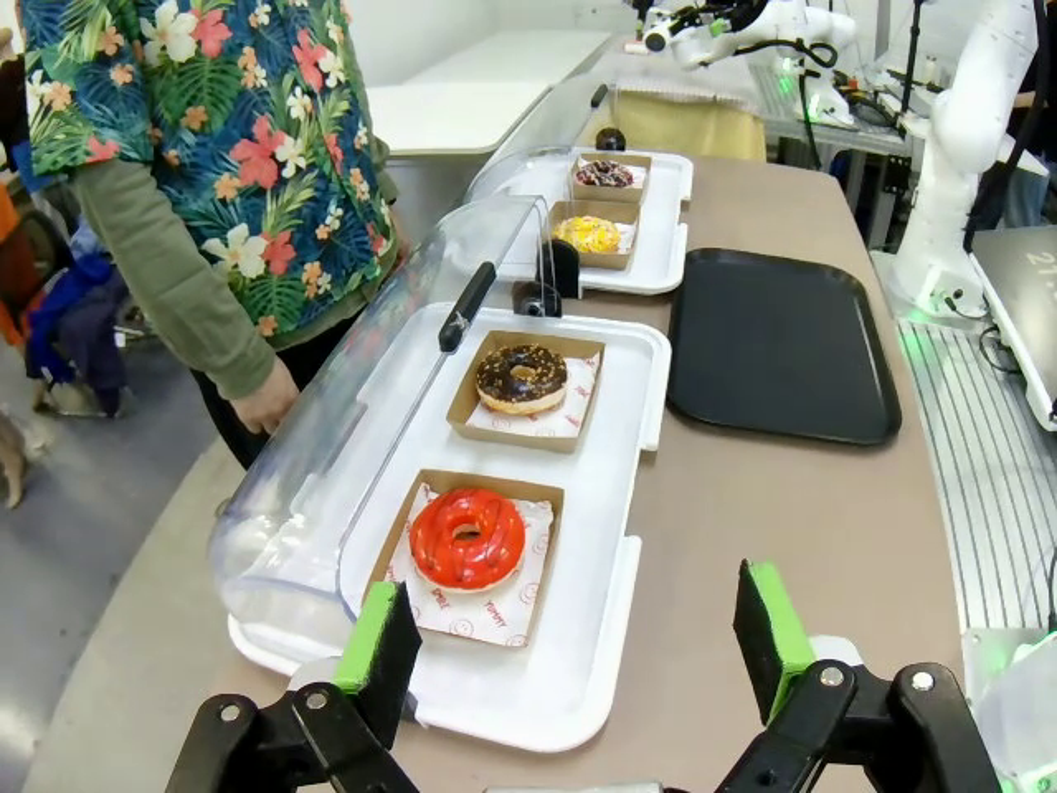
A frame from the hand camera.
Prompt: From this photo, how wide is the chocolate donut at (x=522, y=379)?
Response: Around 9.3cm

